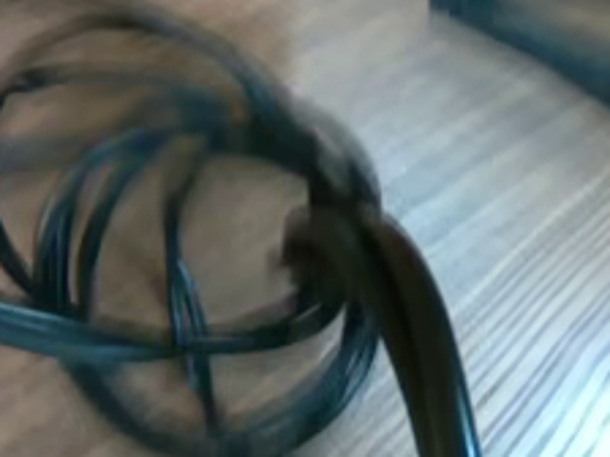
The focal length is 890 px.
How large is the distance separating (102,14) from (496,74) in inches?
5.66

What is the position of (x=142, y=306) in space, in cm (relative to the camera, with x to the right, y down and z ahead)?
(-4.2, 2.1, 25.0)

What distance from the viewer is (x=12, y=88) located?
0.25 meters

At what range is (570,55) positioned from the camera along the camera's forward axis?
0.709ft

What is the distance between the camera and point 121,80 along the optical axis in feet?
0.88

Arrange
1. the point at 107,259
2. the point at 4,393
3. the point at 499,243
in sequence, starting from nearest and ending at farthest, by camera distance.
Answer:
the point at 4,393
the point at 107,259
the point at 499,243

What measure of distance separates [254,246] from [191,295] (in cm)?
2.5

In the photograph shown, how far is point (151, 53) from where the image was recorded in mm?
273

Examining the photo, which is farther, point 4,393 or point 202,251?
point 202,251

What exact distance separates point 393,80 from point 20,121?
122mm

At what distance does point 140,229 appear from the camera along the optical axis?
25.6 centimetres

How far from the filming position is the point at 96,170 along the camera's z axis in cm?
25.6

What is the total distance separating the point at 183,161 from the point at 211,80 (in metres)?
0.03

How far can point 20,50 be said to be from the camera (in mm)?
257

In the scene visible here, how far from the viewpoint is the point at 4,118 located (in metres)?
0.25

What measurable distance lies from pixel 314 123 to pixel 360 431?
9.8 centimetres

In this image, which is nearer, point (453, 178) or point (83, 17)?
point (83, 17)

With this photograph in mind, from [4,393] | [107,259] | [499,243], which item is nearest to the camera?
[4,393]

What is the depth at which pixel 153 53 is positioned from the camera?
0.899ft

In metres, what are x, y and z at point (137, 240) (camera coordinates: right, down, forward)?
(-0.044, 0.003, 0.255)

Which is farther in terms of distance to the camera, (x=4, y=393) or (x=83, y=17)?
(x=83, y=17)

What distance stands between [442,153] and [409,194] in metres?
0.02

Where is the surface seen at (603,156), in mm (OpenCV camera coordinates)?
(121, -30, 346)
